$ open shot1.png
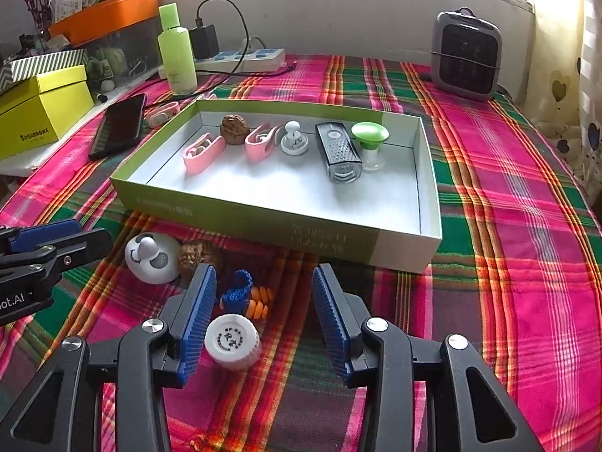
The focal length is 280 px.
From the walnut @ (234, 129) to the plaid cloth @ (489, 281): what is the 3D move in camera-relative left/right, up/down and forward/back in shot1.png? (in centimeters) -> Right: 17.8 cm / down: 12.2 cm / back: 12.8 cm
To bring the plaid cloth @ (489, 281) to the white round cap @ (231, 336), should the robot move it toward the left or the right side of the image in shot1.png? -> Left
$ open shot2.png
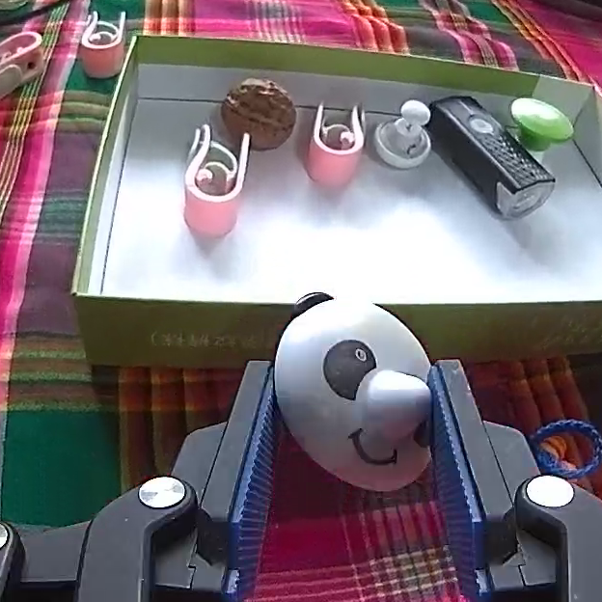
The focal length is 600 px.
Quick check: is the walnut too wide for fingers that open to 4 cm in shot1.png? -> No
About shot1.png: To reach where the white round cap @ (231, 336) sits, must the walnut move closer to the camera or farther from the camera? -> Closer
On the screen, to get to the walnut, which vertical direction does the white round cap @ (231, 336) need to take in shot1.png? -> Up
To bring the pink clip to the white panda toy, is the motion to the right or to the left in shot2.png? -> Right
